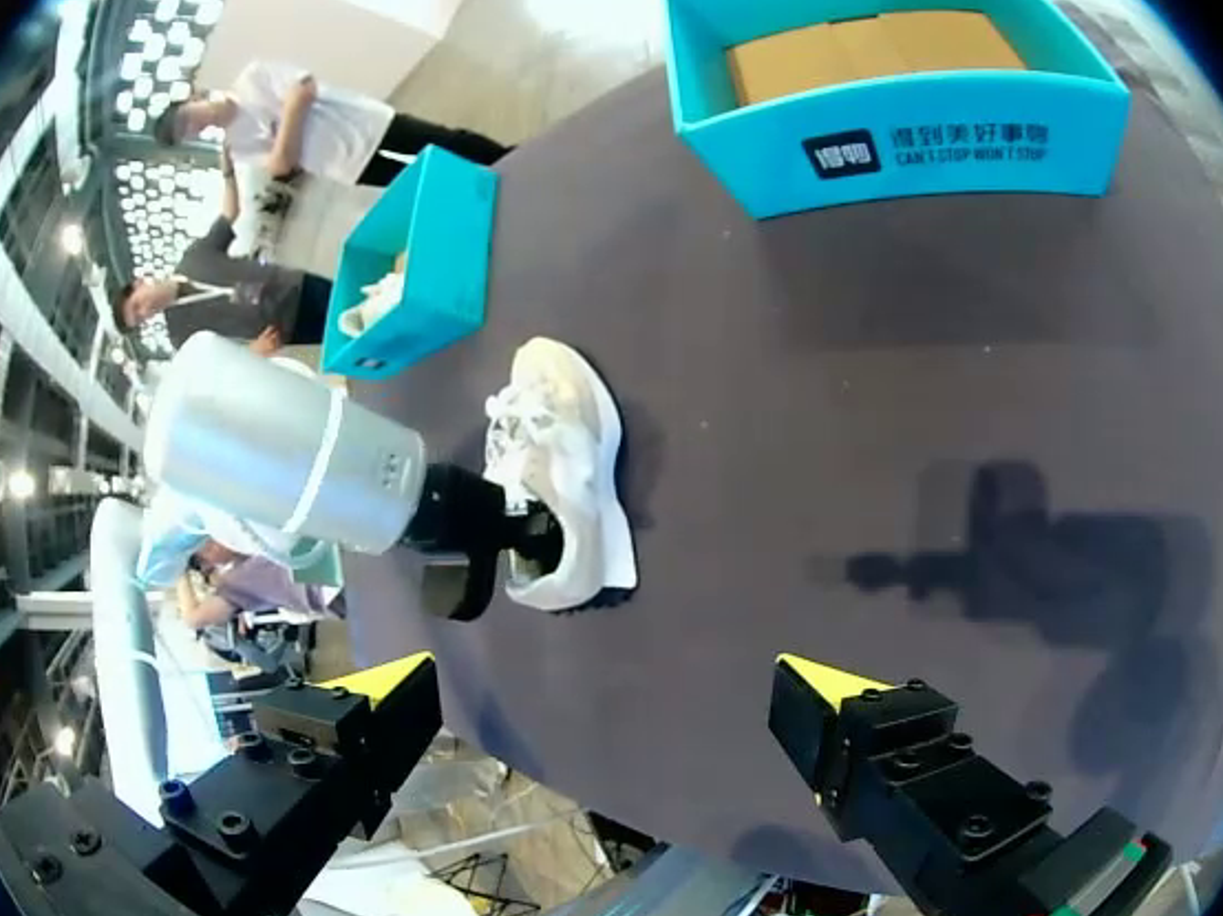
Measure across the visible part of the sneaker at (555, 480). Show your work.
Actual size ≈ 27.2 cm
Opposite edges: (540, 338), (569, 608)
Size in the image = √((569 − 540)² + (608 − 338)²) = 272 px
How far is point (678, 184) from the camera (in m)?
0.42
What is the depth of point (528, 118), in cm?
185.1
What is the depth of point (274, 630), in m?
3.75
